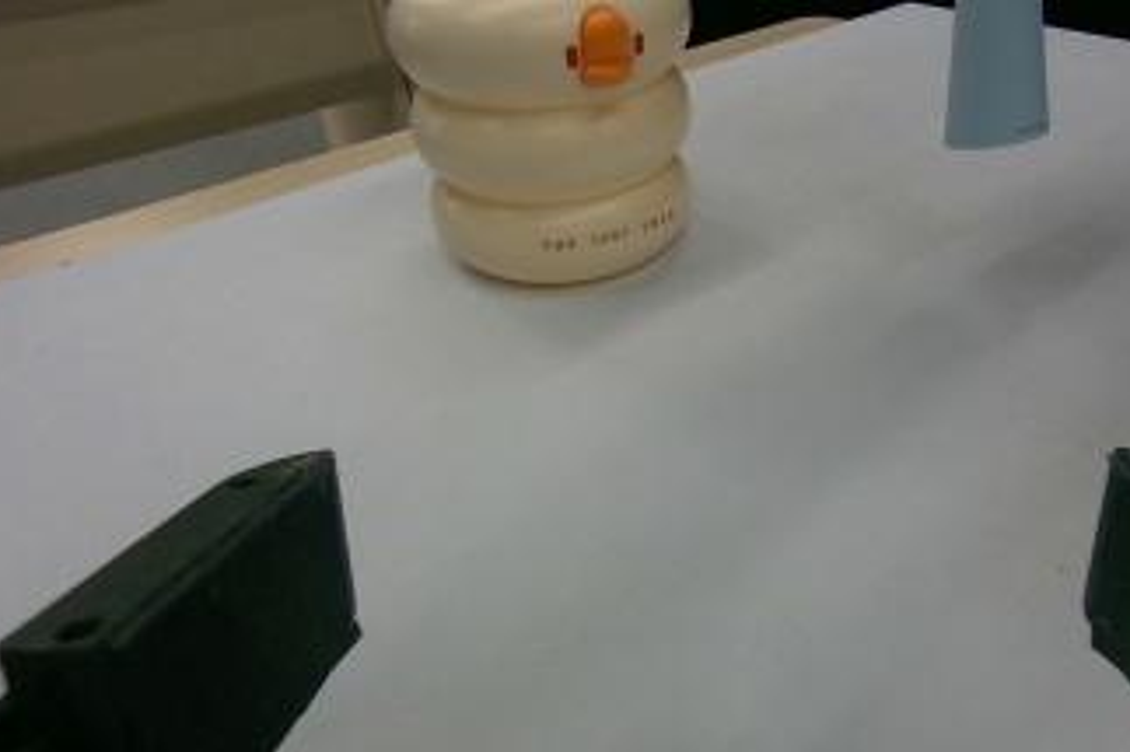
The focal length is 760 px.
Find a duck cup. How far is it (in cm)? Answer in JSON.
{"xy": [558, 145], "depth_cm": 25.0}
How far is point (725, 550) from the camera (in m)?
0.189
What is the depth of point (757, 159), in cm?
37.5
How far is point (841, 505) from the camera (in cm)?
19.9
